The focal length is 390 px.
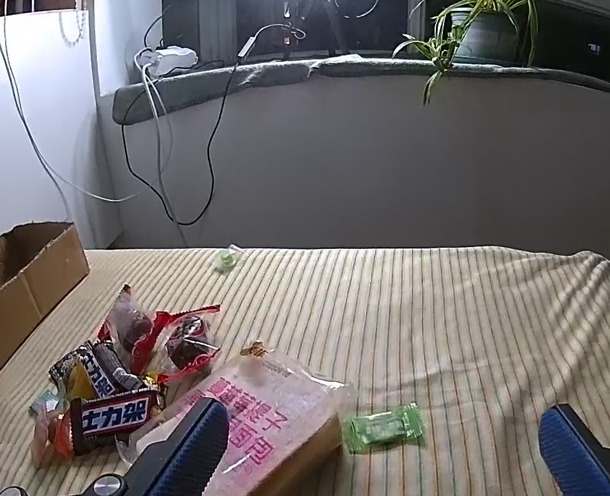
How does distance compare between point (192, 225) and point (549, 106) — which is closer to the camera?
point (549, 106)

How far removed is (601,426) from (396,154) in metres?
0.584

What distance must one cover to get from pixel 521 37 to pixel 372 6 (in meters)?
0.840

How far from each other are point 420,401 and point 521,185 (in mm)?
604

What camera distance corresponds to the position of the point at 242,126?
0.710m

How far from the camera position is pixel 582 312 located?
0.277 metres

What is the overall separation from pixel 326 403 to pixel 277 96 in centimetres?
60.2

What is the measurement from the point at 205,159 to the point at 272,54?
24.9cm

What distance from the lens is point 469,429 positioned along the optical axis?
0.666 ft

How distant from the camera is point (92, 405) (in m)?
0.222

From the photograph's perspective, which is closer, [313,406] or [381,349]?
[313,406]

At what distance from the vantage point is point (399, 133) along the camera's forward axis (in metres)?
0.673

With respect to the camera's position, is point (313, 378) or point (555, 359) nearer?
point (313, 378)

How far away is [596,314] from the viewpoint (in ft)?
0.879

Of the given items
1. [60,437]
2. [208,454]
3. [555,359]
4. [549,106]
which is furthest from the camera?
[549,106]

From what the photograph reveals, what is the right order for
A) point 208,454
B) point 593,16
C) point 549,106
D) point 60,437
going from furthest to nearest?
point 593,16 > point 549,106 > point 60,437 > point 208,454

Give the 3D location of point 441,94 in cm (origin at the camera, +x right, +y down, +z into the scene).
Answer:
(22.6, -27.7, 62.7)

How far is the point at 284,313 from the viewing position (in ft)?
1.091

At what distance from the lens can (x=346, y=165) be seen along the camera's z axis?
0.714 metres

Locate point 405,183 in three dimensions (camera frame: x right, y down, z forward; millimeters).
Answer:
(184, -123, 713)

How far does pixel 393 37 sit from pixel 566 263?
48.75 inches

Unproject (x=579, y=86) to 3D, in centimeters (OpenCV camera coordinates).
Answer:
(49.0, -32.6, 56.3)

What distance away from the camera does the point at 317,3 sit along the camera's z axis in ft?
2.322
